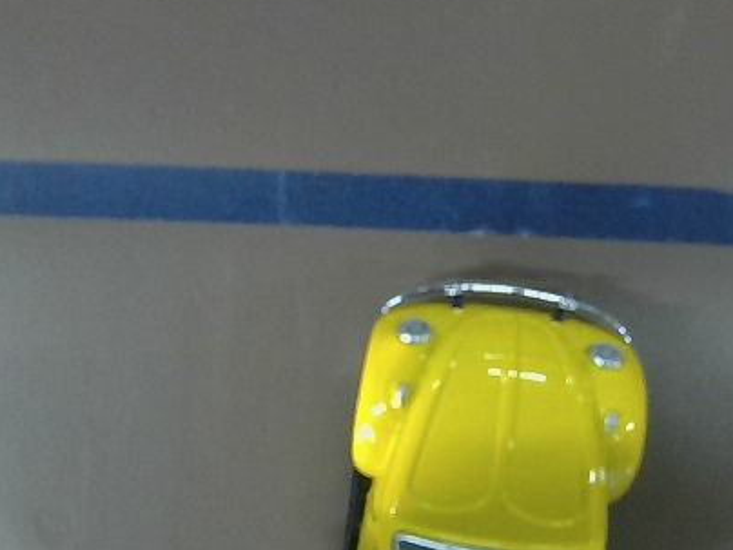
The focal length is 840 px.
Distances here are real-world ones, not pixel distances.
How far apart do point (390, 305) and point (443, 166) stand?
28mm

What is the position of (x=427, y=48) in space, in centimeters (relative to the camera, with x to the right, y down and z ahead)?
(1.1, -4.1, 15.2)

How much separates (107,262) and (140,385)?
2.4 cm

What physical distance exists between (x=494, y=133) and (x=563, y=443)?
0.192ft

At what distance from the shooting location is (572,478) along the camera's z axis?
126mm

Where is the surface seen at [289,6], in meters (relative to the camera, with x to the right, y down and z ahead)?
(-0.014, -0.048, 0.153)

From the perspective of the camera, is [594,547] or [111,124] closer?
[594,547]

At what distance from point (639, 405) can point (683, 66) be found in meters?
0.062

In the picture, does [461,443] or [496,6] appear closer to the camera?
[461,443]

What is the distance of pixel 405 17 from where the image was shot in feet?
0.499

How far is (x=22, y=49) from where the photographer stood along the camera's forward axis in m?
0.155

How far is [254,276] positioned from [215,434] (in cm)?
3.2

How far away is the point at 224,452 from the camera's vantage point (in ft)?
0.532

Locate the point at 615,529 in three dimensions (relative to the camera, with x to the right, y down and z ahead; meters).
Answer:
(0.049, 0.050, 0.161)

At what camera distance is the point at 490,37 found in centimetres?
15.2

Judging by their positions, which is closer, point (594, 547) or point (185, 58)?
point (594, 547)

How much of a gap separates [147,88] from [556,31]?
0.243 feet

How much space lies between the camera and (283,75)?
0.505ft

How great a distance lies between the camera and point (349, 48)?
0.153 metres

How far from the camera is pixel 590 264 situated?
156 millimetres

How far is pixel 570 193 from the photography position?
0.154m
